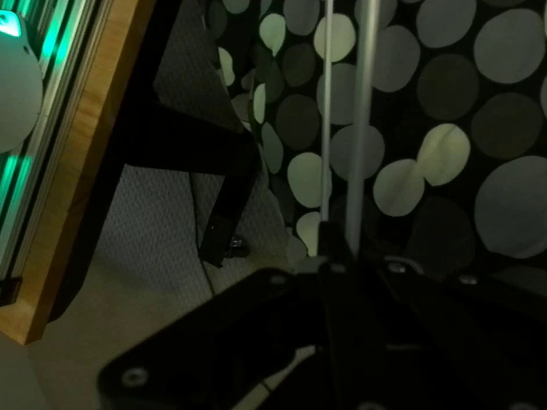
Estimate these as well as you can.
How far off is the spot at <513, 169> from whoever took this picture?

approx. 35.9 centimeters

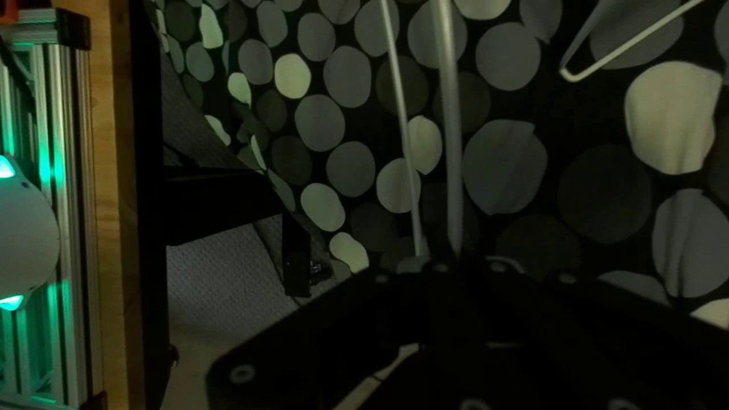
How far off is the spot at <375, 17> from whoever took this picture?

approx. 38.9 centimeters

